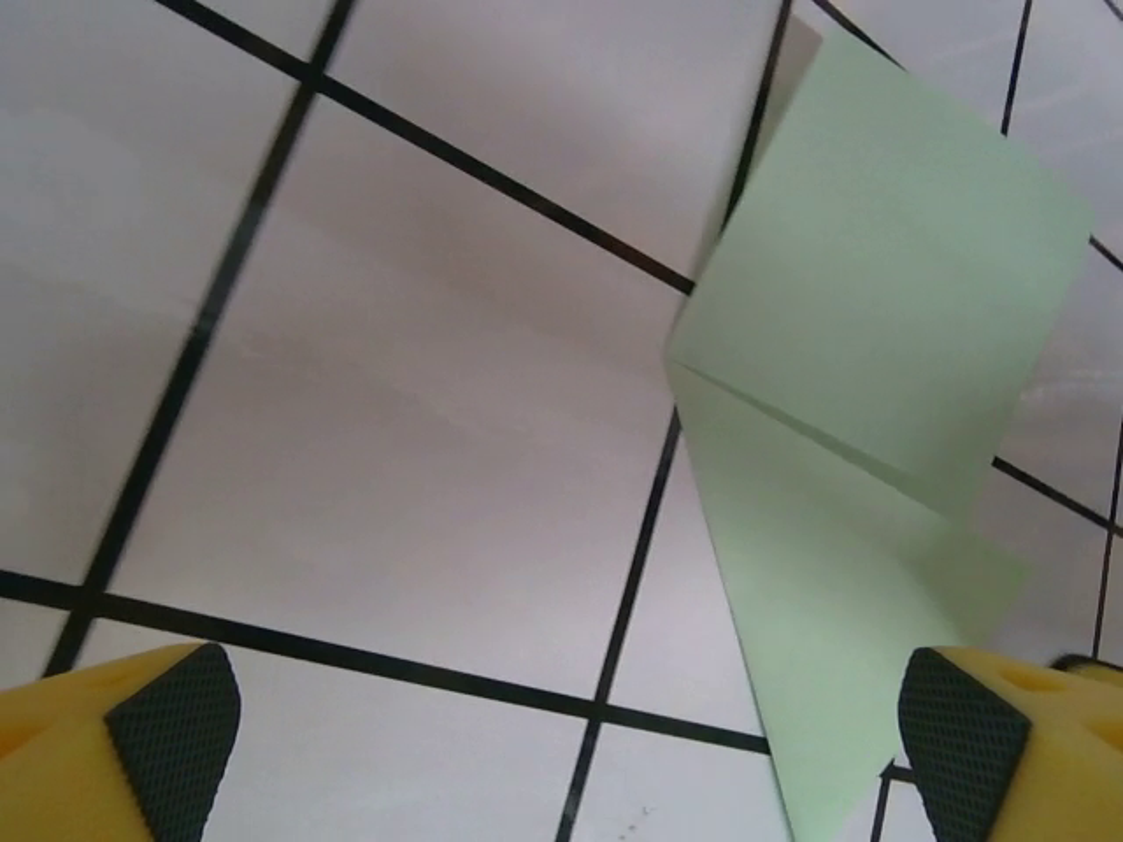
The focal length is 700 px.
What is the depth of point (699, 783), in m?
0.163
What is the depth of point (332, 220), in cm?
13.0
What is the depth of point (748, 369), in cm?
17.6
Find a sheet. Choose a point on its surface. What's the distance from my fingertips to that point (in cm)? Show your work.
Where the fingertips would meet: pixel (568, 677), depth ≈ 9.4 cm
Sheet: pixel (878, 264), depth ≈ 20.2 cm
Ahead = object depth − fingertip depth = 20.2 − 9.4 = 10.8 cm
Right of the fingertips ≈ 9.2 cm
Down from the fingertips ≈ -8.1 cm
Distance = √(ahead² + right² + down²) = √(10.8² + 9.2² + (-8.1)²) = 16.3 cm
